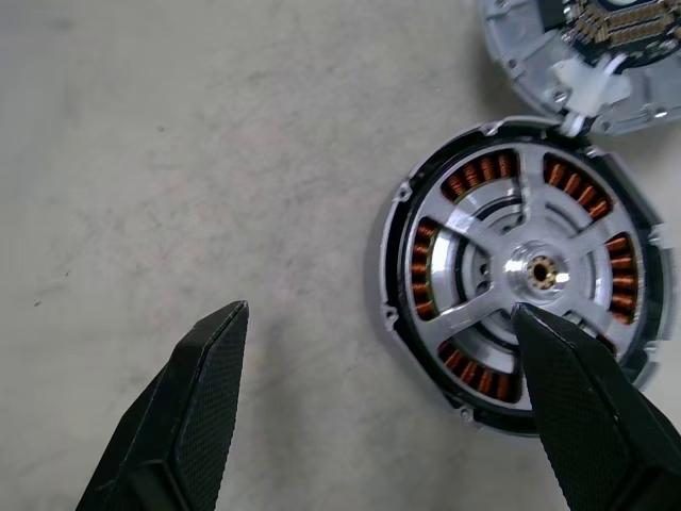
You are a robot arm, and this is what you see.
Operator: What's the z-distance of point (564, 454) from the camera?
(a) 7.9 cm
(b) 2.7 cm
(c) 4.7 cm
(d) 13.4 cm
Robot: a
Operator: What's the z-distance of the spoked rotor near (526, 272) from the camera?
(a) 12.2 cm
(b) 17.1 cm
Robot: a
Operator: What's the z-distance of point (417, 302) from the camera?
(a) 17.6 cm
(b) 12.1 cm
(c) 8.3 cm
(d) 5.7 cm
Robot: b
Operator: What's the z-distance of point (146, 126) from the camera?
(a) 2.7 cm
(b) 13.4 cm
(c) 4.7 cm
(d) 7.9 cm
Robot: b
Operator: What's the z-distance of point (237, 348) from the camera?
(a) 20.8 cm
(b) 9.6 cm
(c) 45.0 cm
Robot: b
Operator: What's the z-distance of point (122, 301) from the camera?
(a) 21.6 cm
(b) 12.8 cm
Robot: b
